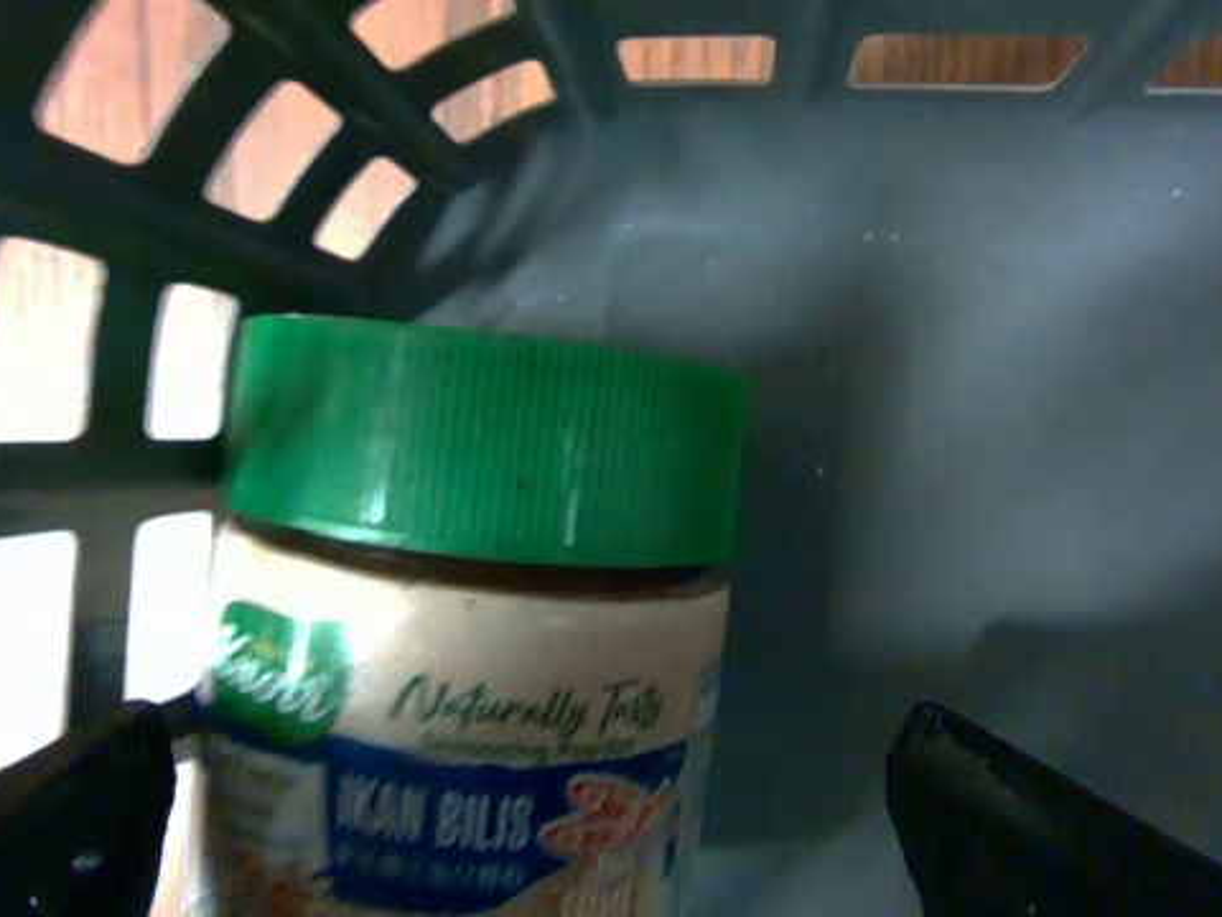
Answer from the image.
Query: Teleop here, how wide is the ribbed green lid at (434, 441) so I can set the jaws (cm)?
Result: 2.1 cm
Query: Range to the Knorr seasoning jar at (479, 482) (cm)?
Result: 8.1 cm
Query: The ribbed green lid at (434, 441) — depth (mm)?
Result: 81 mm
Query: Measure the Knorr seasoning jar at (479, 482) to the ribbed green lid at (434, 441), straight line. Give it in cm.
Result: 0.6 cm
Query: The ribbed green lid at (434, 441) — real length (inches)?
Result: 2.4 in
